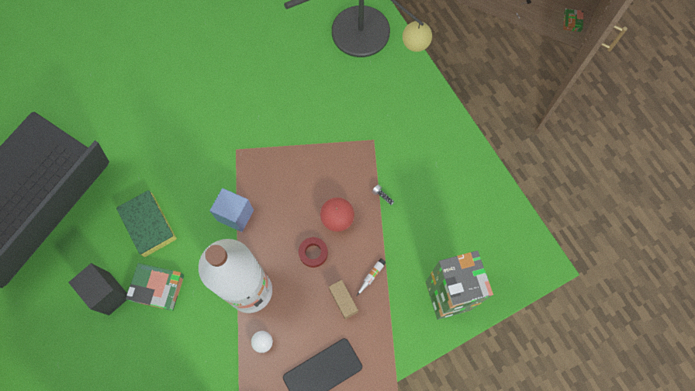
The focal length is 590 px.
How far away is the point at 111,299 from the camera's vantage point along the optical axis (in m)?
1.10

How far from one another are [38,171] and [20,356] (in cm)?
37.5

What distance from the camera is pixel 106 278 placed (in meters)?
1.10

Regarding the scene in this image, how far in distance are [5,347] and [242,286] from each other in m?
0.55

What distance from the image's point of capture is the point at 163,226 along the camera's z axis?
3.853 ft

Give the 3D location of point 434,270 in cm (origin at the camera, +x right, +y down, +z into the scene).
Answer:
(15.4, 13.2, 103.7)

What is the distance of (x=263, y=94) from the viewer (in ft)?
4.27

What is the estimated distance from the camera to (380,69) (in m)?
1.32

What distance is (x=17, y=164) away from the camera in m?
1.24

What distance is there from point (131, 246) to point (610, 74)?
1971mm

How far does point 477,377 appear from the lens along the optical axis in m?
1.98

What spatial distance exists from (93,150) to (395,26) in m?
0.71

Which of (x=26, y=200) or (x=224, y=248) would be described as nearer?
(x=224, y=248)

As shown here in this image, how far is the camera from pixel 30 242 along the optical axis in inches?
43.66

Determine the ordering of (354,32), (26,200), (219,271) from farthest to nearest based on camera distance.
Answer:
(354,32) > (26,200) > (219,271)

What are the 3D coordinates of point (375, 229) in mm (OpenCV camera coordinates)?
(58, 69, 1197)

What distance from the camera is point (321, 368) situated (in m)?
1.10

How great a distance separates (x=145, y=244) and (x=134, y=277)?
6.6 centimetres

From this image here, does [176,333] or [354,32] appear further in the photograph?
[354,32]

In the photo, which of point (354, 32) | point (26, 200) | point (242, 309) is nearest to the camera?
point (242, 309)

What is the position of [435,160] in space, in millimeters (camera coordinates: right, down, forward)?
(186, -73, 1247)

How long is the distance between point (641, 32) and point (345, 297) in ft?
6.46
